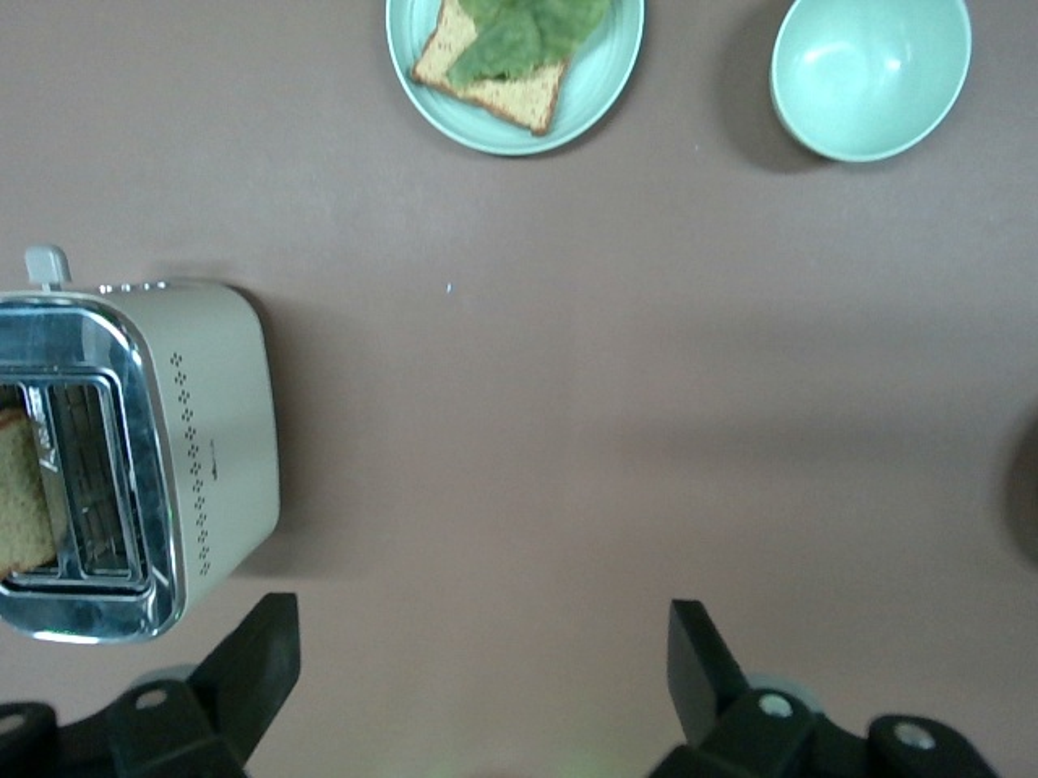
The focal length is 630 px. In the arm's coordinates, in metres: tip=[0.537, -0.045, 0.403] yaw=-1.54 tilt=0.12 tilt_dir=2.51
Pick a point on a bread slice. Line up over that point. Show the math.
Bread slice: pixel (21, 516)
Spot straight below the gripper: (545, 383)
Error right in the picture ≈ -0.349 m
Error up in the picture ≈ -0.057 m
Picture right, in the arm's axes = (cos(yaw), sin(yaw)) = (cos(-1.54), sin(-1.54)) = (0.031, -1.000)
Picture up, in the arm's axes = (-sin(yaw), cos(yaw)) = (1.000, 0.031)
Move = error right × picture right + error up × picture up = -0.349 × (0.031, -1.000) + (-0.057) × (1.000, 0.031) = (-0.068, 0.347) m
New position = tip + move = (0.537, -0.045) + (-0.068, 0.347) = (0.469, 0.302) m
Distance to move = √((-0.068)² + 0.347²) = 0.354 m
Lined up before moving (within 0.02 m)? 0.354 ≥ 0.02, so no
